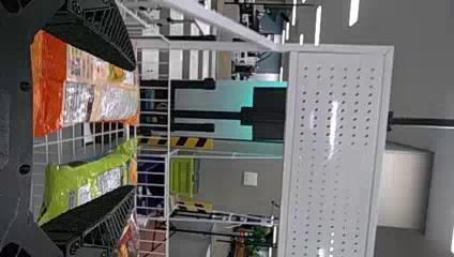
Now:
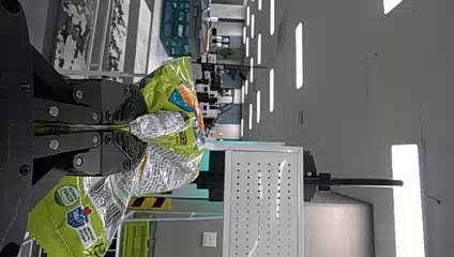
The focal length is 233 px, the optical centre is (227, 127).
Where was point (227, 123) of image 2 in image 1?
[265, 72]
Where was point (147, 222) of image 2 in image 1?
[191, 159]
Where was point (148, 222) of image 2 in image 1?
[192, 159]
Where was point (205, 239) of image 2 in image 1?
[246, 178]
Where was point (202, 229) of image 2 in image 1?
[244, 169]
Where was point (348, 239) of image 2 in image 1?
[399, 186]
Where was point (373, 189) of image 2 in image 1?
[437, 135]
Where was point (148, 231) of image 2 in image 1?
[192, 167]
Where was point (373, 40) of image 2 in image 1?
out of view
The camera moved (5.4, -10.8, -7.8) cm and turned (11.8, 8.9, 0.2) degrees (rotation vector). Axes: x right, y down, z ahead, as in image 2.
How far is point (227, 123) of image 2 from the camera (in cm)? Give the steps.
Same point in image 1: (265, 72)
Lens distortion: small
With the camera's turn undone = (265, 72) rotated by (-11.8, -8.9, -0.2) degrees = (228, 121)
Shift in y = 121 - 123 = -2 px, too small to triangulate
Estimated depth ≈ 894.2 cm
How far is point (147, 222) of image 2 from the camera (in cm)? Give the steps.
Same point in image 1: (191, 159)
Lens distortion: small
With the camera's turn undone = (191, 159) rotated by (-11.8, -8.9, -0.2) degrees = (150, 213)
Shift in y = 213 - 222 = -9 px, too small to triangulate
Estimated depth ≈ 182.7 cm
